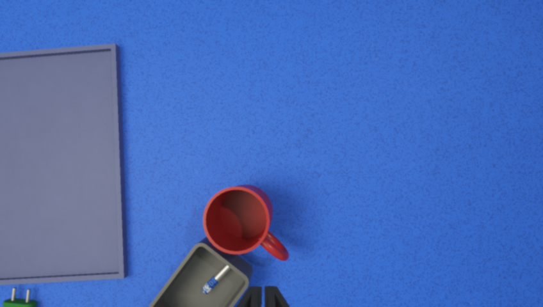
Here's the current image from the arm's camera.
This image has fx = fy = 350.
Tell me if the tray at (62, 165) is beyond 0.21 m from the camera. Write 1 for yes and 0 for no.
1

